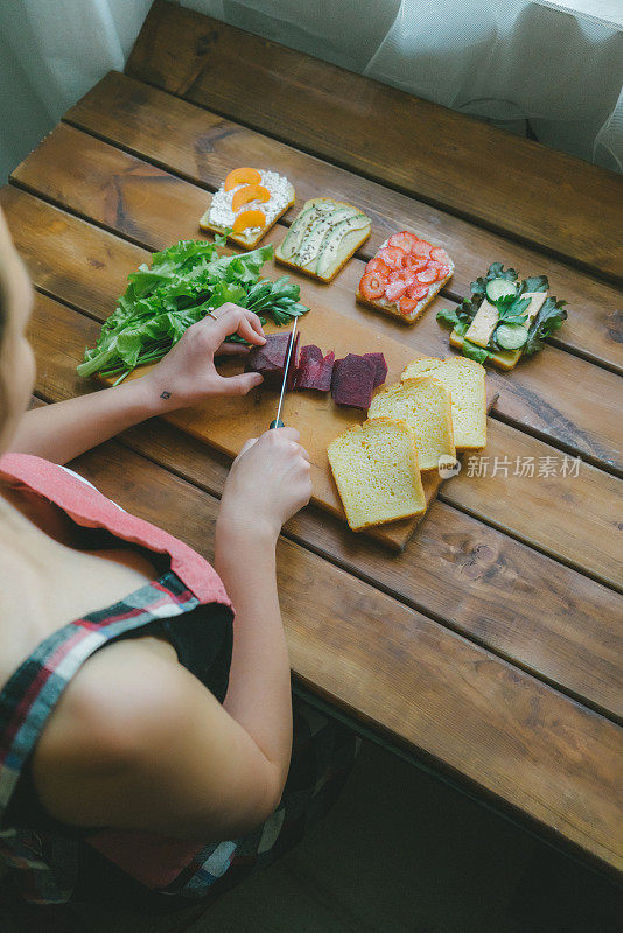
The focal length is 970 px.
The breadth of the open-faced sandwich near x=504, y=317 is about 99 millimetres.
The distance of the kitchen knife near x=285, y=380 from the open-faced sandwich near x=504, y=317 is about 238 millimetres.
In reality, the slice of bread near x=377, y=472 is 97 millimetres wide.
